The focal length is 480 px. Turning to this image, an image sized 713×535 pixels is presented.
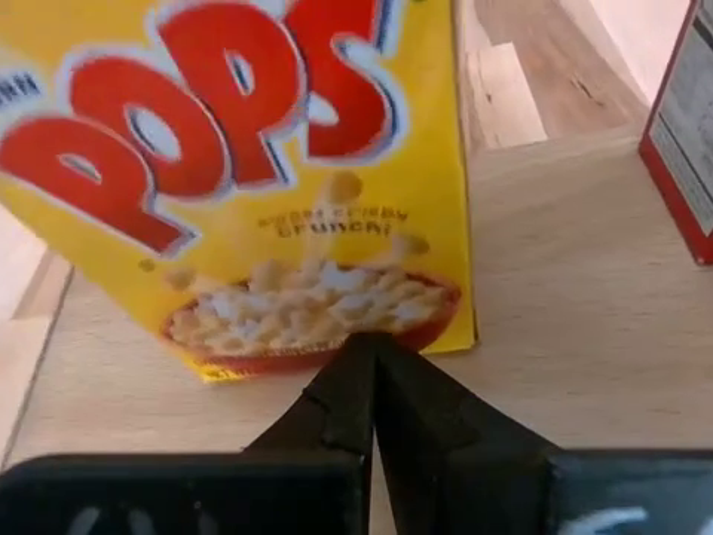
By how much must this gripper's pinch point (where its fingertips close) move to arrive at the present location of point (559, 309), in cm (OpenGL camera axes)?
(4.5, 0.9, -1.3)

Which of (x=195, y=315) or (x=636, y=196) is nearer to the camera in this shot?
(x=195, y=315)

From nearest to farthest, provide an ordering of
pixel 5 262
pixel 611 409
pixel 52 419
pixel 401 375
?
pixel 401 375 < pixel 611 409 < pixel 52 419 < pixel 5 262

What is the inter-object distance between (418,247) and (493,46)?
215 millimetres

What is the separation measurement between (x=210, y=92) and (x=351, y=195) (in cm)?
2.7

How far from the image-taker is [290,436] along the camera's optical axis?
0.200ft

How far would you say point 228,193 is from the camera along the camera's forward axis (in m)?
0.08

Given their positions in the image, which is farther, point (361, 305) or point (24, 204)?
point (361, 305)

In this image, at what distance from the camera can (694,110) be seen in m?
0.11

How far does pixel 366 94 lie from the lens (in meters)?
0.06

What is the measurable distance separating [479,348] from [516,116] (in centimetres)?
14.7

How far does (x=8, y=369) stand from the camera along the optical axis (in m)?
0.21

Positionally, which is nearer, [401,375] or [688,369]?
[401,375]

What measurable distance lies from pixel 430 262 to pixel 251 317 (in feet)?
0.13

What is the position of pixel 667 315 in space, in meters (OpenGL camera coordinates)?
(0.072, -0.011, -0.116)

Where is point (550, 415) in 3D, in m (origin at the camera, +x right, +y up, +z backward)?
(0.043, -0.033, -0.109)

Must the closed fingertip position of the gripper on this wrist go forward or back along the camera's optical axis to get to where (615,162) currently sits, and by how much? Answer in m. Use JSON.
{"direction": "forward", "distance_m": 0.034}

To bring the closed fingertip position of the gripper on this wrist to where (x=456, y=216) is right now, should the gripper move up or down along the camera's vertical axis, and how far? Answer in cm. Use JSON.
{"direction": "up", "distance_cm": 2.8}

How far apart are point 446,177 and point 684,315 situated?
3.04 inches

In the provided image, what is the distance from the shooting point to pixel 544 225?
0.14 meters

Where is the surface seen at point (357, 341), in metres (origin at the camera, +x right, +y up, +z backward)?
(0.000, -0.015, -0.099)

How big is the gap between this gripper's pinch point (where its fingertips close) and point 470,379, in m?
0.03

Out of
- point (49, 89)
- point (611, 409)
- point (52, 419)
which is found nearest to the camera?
point (49, 89)

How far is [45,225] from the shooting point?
7.9 centimetres

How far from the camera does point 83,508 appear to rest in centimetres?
3.5

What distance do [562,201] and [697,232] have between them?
0.03m

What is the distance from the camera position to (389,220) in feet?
0.27
